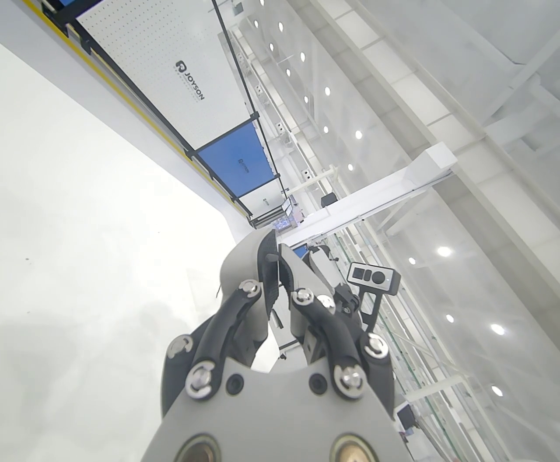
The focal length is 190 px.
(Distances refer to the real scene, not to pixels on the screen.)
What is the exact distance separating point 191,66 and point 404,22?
140.45 inches

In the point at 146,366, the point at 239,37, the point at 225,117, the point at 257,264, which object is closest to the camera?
the point at 257,264

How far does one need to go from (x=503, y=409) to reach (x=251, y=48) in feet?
28.210

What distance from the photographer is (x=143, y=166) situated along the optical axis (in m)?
0.395

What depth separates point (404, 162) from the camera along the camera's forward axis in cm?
319.4

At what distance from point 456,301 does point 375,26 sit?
4.813m

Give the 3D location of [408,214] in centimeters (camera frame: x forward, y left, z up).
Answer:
(359.1, -247.6, 36.0)

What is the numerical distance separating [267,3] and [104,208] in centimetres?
633.5

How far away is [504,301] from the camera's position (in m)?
2.618

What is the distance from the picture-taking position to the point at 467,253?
2854 mm

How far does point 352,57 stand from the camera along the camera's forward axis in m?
3.518

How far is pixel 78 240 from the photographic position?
22.4 cm

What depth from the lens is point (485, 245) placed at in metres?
2.609

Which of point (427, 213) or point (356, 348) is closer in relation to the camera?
point (356, 348)

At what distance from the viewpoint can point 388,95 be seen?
10.551ft

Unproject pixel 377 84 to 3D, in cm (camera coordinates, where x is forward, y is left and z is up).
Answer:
(333.6, -176.7, 255.4)

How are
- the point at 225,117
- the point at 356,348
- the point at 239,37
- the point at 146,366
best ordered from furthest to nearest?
the point at 239,37 > the point at 225,117 > the point at 146,366 > the point at 356,348

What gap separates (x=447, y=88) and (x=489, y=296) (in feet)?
9.774

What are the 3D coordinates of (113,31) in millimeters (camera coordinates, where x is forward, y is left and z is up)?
(1129, 924, 1166)

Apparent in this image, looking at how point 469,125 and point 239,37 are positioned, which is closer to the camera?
point 469,125

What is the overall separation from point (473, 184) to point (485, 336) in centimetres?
242.3

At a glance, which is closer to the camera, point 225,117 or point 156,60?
point 156,60

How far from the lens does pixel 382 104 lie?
3.364 metres
